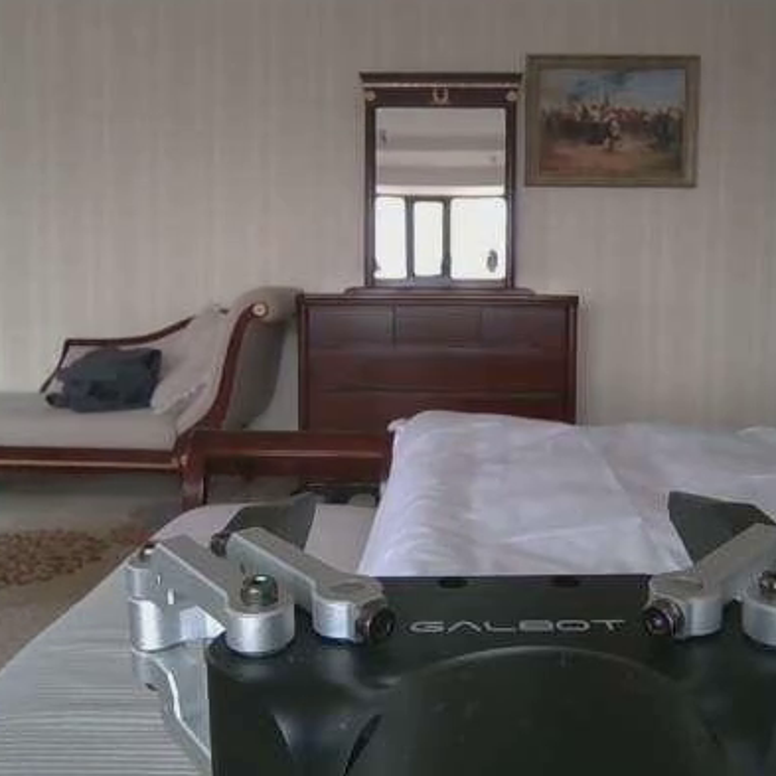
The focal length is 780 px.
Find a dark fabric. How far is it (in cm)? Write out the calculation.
Pixel: (107, 380)
Endpoints: (60, 380), (156, 380)
Apparent span = 156 − 60 = 96 px
True span ≈ 38.1 cm
Depth = focal length × true span / apparent span = 780 × 38.1 / 96 = 309.6 cm
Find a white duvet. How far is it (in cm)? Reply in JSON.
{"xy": [490, 492], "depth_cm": 113.9}
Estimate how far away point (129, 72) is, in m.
3.61
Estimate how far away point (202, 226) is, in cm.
365.0
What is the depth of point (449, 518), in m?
1.02
